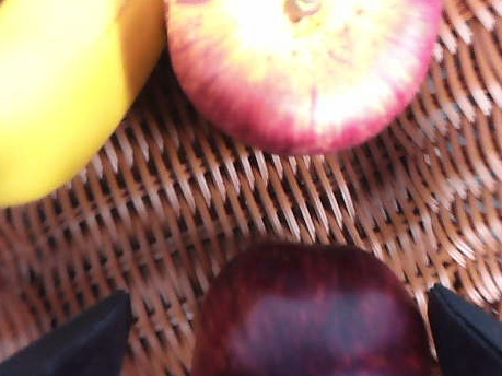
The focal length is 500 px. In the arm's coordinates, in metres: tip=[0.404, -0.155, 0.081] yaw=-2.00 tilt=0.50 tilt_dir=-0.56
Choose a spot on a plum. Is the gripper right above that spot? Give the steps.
Plum: at (307, 344)
Where the gripper would land: (285, 301)
Offset right in the picture ≈ 0.004 m
Offset up in the picture ≈ -0.008 m
Picture right, in the arm's axes = (cos(yaw), sin(yaw)) = (cos(-2.00), sin(-2.00)) = (-0.416, -0.909)
Picture up, in the arm's axes = (-sin(yaw), cos(yaw)) = (0.909, -0.416)
Move = offset right × picture right + offset up × picture up = 0.004 × (-0.416, -0.909) + (-0.008) × (0.909, -0.416) = (-0.009, 0.000) m
New position = tip + move = (0.404, -0.155) + (-0.009, 0.000) = (0.395, -0.155) m
Length of the move = √((-0.009)² + 0.000²) = 0.009 m
Lined up (within 0.02 m)? 0.009 < 0.02, so yes
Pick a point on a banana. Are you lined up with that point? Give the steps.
Banana: at (43, 73)
Where the gripper would land: (285, 301)
Offset right in the picture ≈ -0.054 m
Offset up in the picture ≈ 0.050 m
Picture right, in the arm's axes = (cos(yaw), sin(yaw)) = (cos(-2.00), sin(-2.00)) = (-0.416, -0.909)
Picture up, in the arm's axes = (-sin(yaw), cos(yaw)) = (0.909, -0.416)
Move = offset right × picture right + offset up × picture up = -0.054 × (-0.416, -0.909) + 0.050 × (0.909, -0.416) = (0.068, 0.028) m
New position = tip + move = (0.404, -0.155) + (0.068, 0.028) = (0.472, -0.127) m
Length of the move = √(0.068² + 0.028²) = 0.074 m
Lined up (within 0.02 m)? 0.074 ≥ 0.02, so no
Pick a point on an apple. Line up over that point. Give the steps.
Apple: at (301, 28)
Where the gripper would land: (285, 301)
Offset right in the picture ≈ 0.002 m
Offset up in the picture ≈ 0.063 m
Picture right, in the arm's axes = (cos(yaw), sin(yaw)) = (cos(-2.00), sin(-2.00)) = (-0.416, -0.909)
Picture up, in the arm's axes = (-sin(yaw), cos(yaw)) = (0.909, -0.416)
Move = offset right × picture right + offset up × picture up = 0.002 × (-0.416, -0.909) + 0.063 × (0.909, -0.416) = (0.056, -0.028) m
New position = tip + move = (0.404, -0.155) + (0.056, -0.028) = (0.460, -0.183) m
Length of the move = √(0.056² + (-0.028)²) = 0.063 m
Already lined up (within 0.02 m)? 0.063 ≥ 0.02, so no
